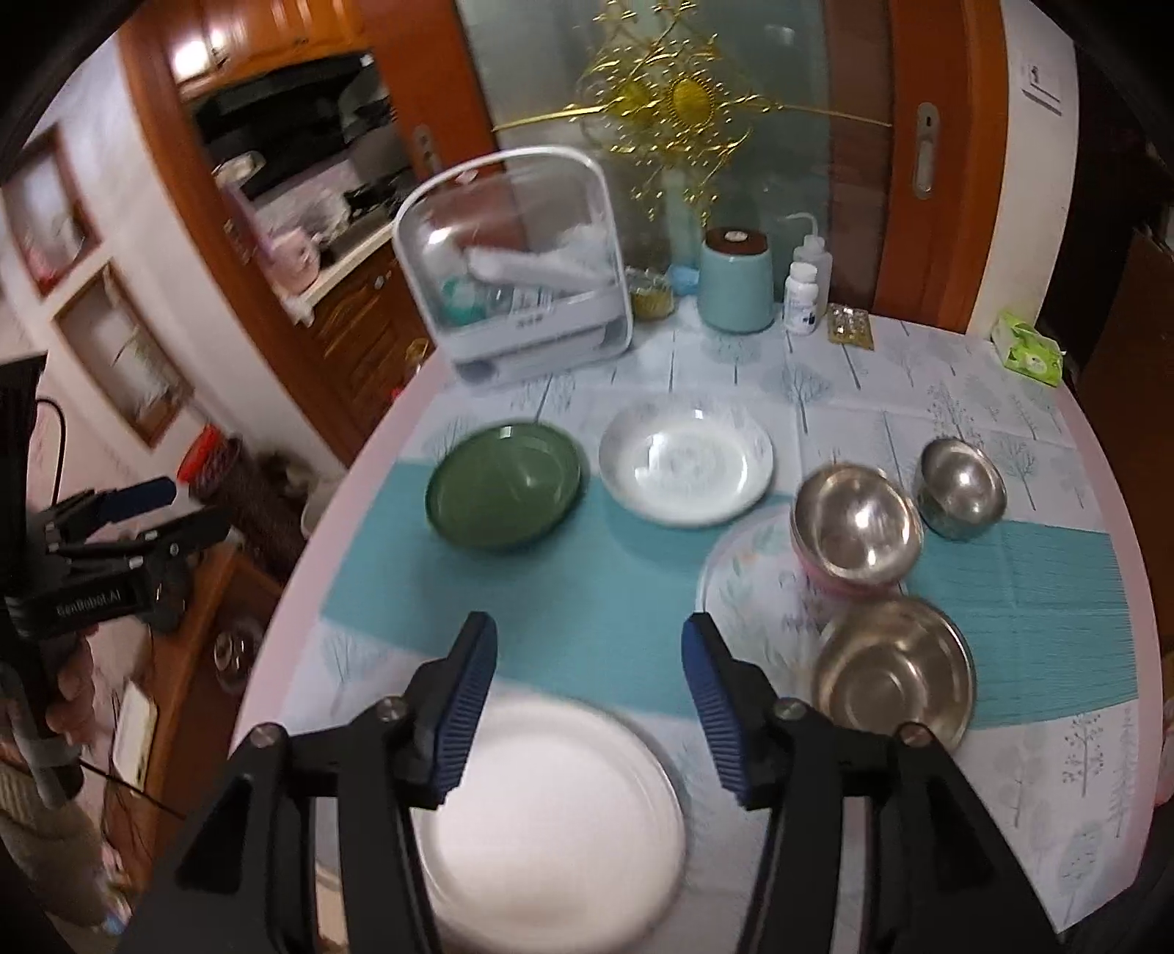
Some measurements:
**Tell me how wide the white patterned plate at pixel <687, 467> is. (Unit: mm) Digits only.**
178

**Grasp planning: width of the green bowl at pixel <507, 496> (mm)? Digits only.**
170

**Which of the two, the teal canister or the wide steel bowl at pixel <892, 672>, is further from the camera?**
teal canister

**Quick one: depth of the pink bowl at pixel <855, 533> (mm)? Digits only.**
340

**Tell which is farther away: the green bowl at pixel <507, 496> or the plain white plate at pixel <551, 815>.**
green bowl

